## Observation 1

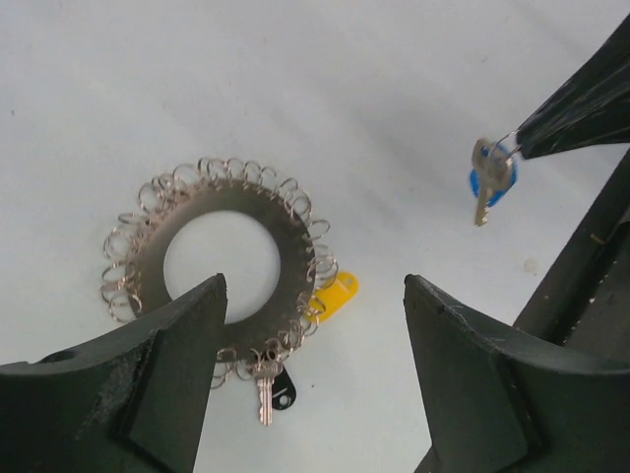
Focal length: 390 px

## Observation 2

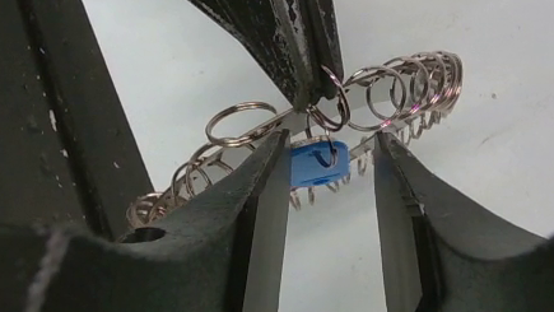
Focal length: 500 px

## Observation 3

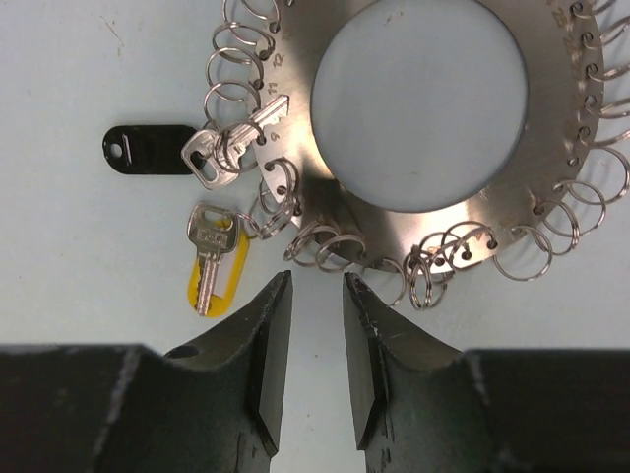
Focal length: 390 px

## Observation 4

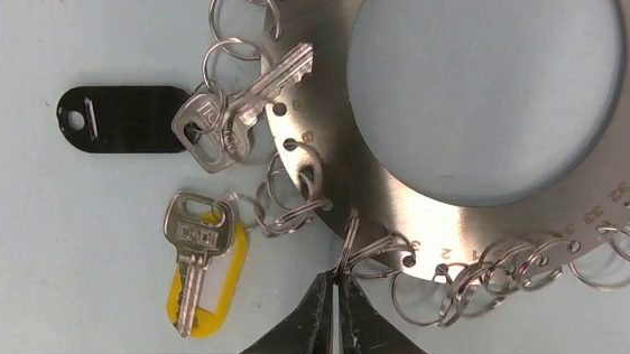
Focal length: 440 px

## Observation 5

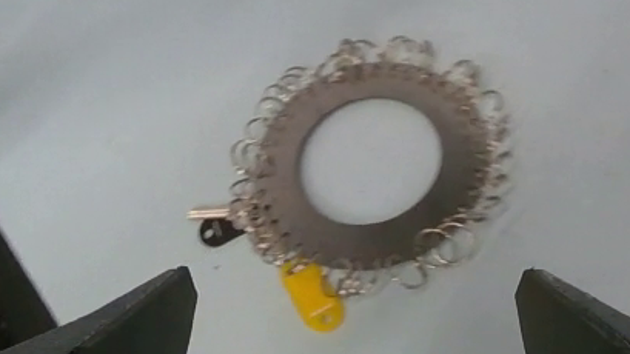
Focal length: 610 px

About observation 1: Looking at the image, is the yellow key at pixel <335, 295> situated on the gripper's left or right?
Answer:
right
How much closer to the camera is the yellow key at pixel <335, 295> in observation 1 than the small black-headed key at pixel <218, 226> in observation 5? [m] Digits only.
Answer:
0.070
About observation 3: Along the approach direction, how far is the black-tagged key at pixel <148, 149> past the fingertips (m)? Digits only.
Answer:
0.056
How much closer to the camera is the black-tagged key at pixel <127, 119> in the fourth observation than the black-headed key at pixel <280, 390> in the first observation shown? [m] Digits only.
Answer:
0.129
